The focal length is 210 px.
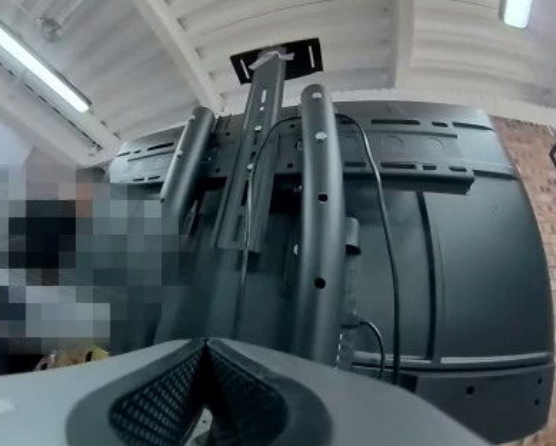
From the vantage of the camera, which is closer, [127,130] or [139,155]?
[139,155]

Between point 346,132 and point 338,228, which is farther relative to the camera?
point 346,132

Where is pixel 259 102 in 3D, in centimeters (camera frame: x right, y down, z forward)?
(-2.7, -24.4, 41.1)

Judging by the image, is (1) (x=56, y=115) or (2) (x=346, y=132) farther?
(1) (x=56, y=115)

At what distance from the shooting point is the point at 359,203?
358 mm

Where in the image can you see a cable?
(388, 233)

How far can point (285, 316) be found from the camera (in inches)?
10.89

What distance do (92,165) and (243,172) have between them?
268.8 centimetres

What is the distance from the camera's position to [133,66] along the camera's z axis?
135.1cm

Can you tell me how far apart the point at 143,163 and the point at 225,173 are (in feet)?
0.721

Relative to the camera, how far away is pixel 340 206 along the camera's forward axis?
0.799 ft

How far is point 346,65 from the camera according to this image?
58.93 inches

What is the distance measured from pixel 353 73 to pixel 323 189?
5.923 feet

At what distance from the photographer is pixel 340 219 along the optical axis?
0.776 ft

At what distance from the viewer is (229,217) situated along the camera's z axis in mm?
298

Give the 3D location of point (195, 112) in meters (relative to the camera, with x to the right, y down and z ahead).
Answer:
(-0.147, -0.216, 0.367)

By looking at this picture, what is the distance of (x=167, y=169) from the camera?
14.93 inches

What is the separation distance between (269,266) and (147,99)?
87.73 inches
